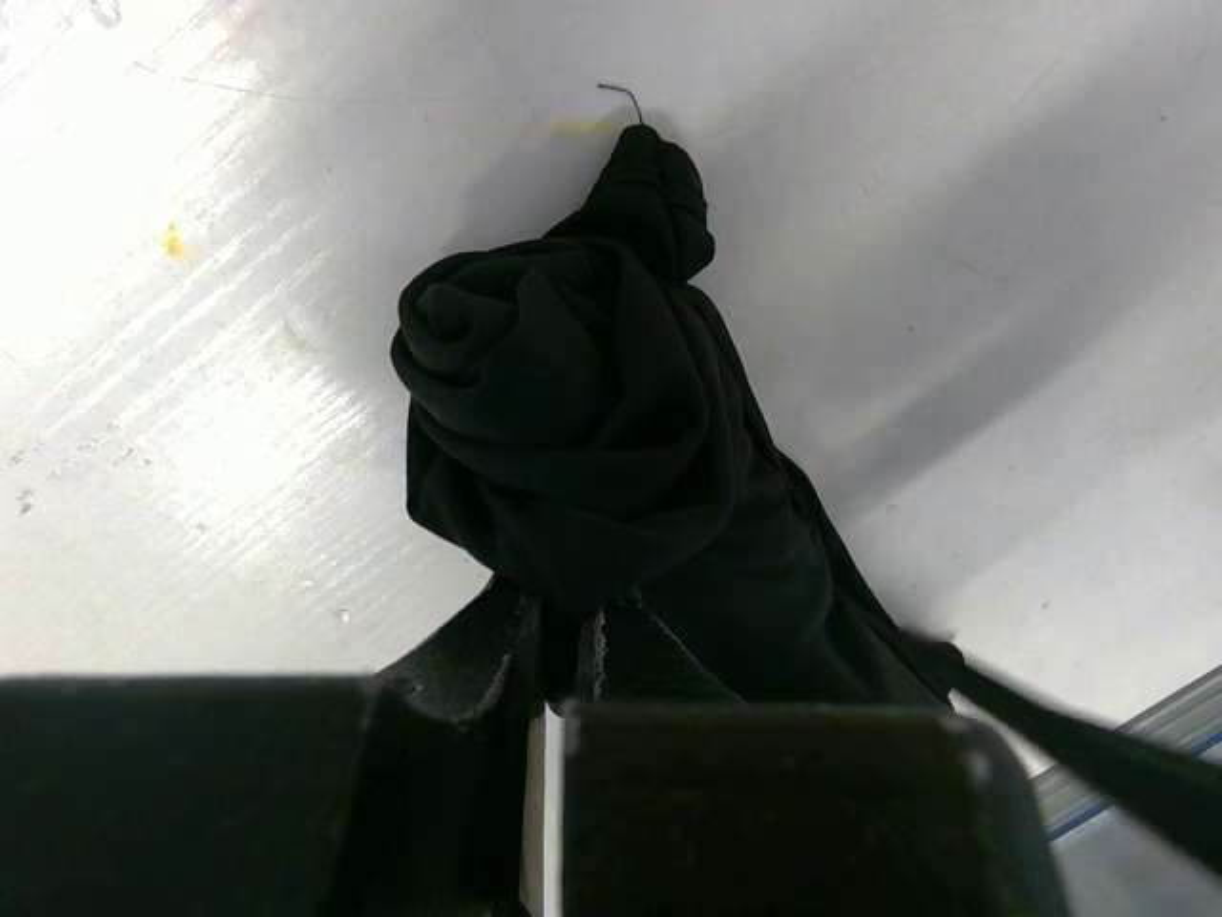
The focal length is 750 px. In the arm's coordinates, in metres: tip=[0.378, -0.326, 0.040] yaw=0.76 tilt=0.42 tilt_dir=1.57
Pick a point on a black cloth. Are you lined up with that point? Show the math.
Black cloth: pixel (592, 449)
Spot straight below the gripper: (549, 478)
Offset right in the picture: about -0.002 m
Offset up in the picture: about 0.035 m
Picture right, in the arm's axes = (cos(yaw), sin(yaw)) = (cos(0.76), sin(0.76)) = (0.725, 0.689)
Picture up, in the arm's axes = (-sin(yaw), cos(yaw)) = (-0.689, 0.725)
Move = offset right * picture right + offset up * picture up = -0.002 * (0.725, 0.689) + 0.035 * (-0.689, 0.725) = (-0.026, 0.024) m
Goal = tip + move = (0.378, -0.326) + (-0.026, 0.024) = (0.352, -0.302) m
Length of the move = sqrt((-0.026)^2 + 0.024^2) = 0.035 m
Lined up (within 0.02 m)? 0.035 >= 0.02, so no
